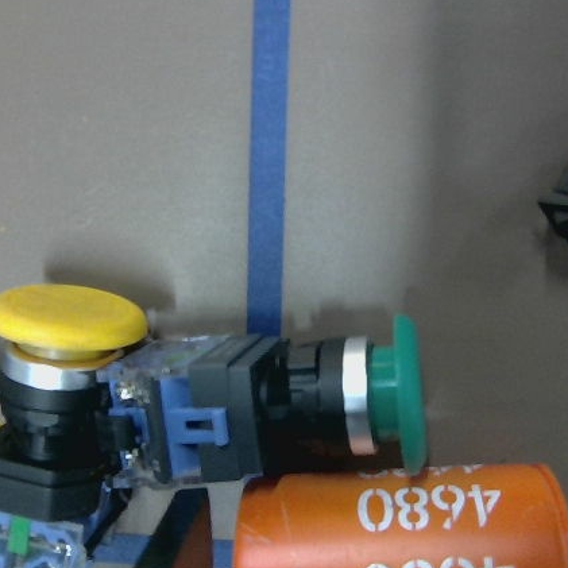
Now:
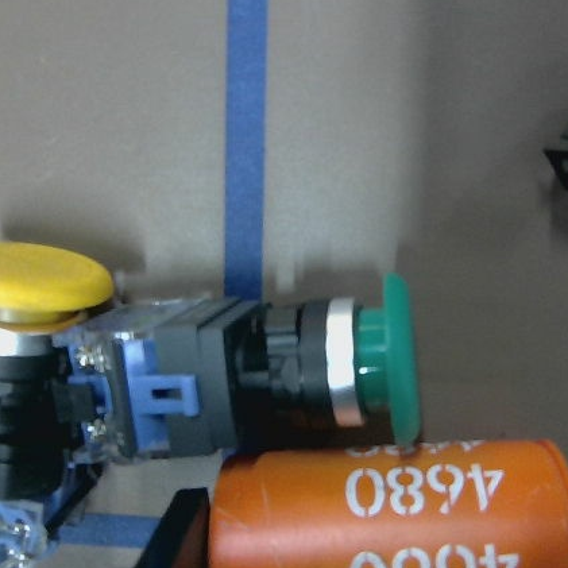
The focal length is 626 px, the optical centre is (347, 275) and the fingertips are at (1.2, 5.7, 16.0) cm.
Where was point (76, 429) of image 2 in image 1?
[115, 457]
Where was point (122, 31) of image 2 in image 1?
[156, 93]
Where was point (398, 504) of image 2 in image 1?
[405, 520]
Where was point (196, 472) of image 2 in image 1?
[220, 493]
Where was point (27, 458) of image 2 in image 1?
[70, 482]
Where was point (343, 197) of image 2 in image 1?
[356, 243]
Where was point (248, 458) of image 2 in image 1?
[270, 480]
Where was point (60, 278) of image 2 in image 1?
[101, 320]
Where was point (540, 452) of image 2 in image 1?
[535, 474]
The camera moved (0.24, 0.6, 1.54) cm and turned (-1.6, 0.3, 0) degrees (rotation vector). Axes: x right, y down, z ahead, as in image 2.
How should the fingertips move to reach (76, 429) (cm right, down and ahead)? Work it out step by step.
In image 1: (115, 457)
Lens distortion: small
Without the rotation = (115, 457) rotated by (1.6, -0.3, 0) degrees = (113, 439)
Disparity in x = 113 - 76 = 37 px
Pixels from centre = 113 - 347 = -234 px
Depth = (focal length · move right - pixels from centre · move ahead) / disparity = (626 · 0.24 - (-234) · 1.54) / 37 = (150.24 - (-360.36)) / 37 = 510.6 / 37 = 13.8 cm
Right of the camera = (x - centre x) · depth / focal length = (76 - 347) · 13.8 / 626 = -6.0 cm
Down from the camera = (y - centre y) · depth / focal length = (429 - 275) · 13.8 / 626 = 3.4 cm
From the fingertips = (right, down, depth) - fingertips = (-6.0, 3.4, 13.8) - (1.2, 5.7, 16.0) = (-7.2, -2.3, -2.2) cm
Between the fingers? no
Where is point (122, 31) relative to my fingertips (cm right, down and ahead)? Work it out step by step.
In image 1: (156, 93)
Lens distortion: small
Without the rotation = (156, 93) rotated by (1.6, -0.3, 0) degrees = (151, 74)
Disparity in y = 74 - 31 = 43 px
Pixels from centre = 74 - 275 = -201 px
Depth = (focal length · move down - pixels from centre · move ahead) / disparity = (626 · 0.6 - (-201) · 1.54) / 43 = (375.6 - (-309.54)) / 43 = 685.14 / 43 = 15.9 cm
Right of the camera = (x - centre x) · depth / focal length = (122 - 347) · 15.9 / 626 = -5.7 cm
Down from the camera = (y - centre y) · depth / focal length = (31 - 275) · 15.9 / 626 = -6.2 cm
From the fingertips = (right, down, depth) - fingertips = (-5.7, -6.2, 15.9) - (1.2, 5.7, 16.0) = (-6.9, -11.9, -0.1) cm
Between the fingers? no
